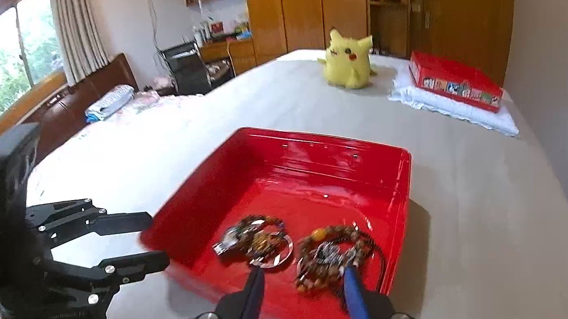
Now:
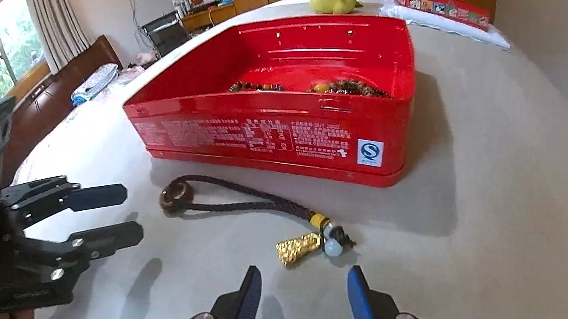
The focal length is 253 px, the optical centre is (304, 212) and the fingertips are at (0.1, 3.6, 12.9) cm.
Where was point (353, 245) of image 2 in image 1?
out of view
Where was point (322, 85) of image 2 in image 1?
[320, 231]
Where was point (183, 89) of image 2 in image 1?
[194, 210]
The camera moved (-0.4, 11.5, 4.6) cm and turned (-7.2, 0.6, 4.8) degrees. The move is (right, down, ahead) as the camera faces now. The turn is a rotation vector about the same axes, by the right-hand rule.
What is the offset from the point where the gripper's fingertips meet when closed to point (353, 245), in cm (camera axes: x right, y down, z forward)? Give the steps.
Same point in image 1: out of view, so can't triangulate
Depth by eye ~ 13.9 cm
Right of the camera = (x - centre x) * depth / focal length = (353 - 304) * 13.9 / 253 = 2.7 cm
Down from the camera = (y - centre y) * depth / focal length = (245 - 212) * 13.9 / 253 = 1.8 cm
From the fingertips = (right, down, depth) - fingertips = (2.7, 1.8, 13.9) - (0.1, 3.6, 12.9) = (2.6, -1.8, 1.0) cm
Between the fingers? maybe
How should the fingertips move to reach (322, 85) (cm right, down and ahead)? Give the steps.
Same point in image 1: (320, 231)
Lens distortion: too large to triangulate
Depth by eye ~ 23.4 cm
Right of the camera ~ 1.8 cm
Down from the camera ~ -12.9 cm
From the fingertips = (right, down, depth) - fingertips = (1.8, -12.9, 23.4) - (0.1, 3.6, 12.9) = (1.7, -16.5, 10.5) cm
Between the fingers? no
